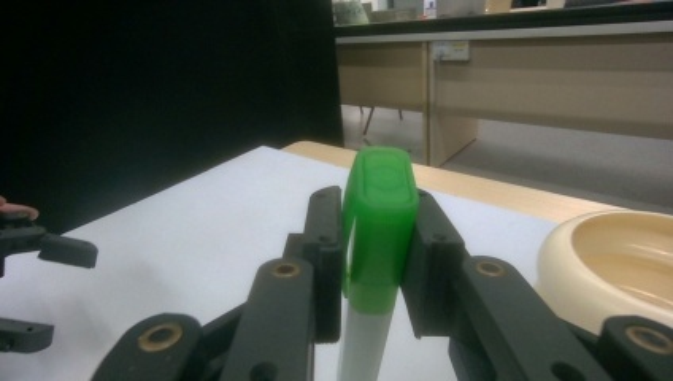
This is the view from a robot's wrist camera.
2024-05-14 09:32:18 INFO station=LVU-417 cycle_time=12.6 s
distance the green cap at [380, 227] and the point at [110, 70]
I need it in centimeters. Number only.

100.2

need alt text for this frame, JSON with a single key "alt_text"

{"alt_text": "Wrist camera view of dark jaws gripping a green and white object above a white tabletop, next to a cream bowl-like container."}

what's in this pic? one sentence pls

A dark gripper holds a green-topped object with a white lower part over a white-covered table, with a cream round container to the right and a lab-like room behind.

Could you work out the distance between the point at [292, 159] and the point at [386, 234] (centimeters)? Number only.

51.4

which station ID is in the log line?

The station ID is LVU-417.

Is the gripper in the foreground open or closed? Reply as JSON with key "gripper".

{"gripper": "closed on an object"}

